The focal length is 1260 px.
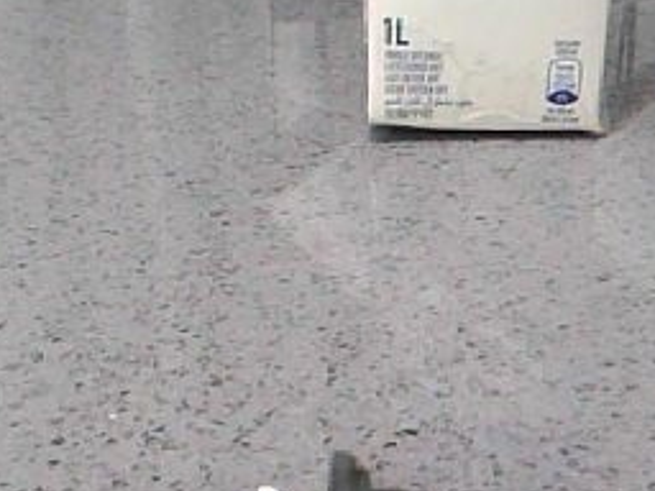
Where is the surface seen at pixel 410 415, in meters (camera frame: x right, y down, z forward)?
(0.017, 0.035, 0.260)

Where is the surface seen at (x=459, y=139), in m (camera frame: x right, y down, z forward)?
(0.042, -0.033, 0.400)

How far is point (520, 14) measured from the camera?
37.7 centimetres

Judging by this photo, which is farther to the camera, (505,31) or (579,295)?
(505,31)

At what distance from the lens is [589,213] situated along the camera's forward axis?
0.346 metres

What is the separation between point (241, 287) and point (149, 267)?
2.8 centimetres

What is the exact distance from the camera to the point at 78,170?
0.388m

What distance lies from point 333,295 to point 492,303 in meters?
0.039

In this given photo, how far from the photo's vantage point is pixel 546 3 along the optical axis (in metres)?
0.375

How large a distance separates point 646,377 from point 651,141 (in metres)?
0.140

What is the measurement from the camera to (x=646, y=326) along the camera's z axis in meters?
0.291

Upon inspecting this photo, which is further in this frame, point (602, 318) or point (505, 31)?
point (505, 31)

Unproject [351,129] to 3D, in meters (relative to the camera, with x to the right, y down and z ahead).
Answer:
(0.008, -0.038, 0.413)

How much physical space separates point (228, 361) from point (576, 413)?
0.077 metres

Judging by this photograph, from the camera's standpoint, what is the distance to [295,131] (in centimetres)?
41.2

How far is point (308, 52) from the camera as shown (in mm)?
489

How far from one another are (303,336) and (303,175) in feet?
0.320

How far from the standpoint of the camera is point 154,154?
39.9 centimetres

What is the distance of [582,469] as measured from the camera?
0.241 meters

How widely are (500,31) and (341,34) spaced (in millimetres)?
139
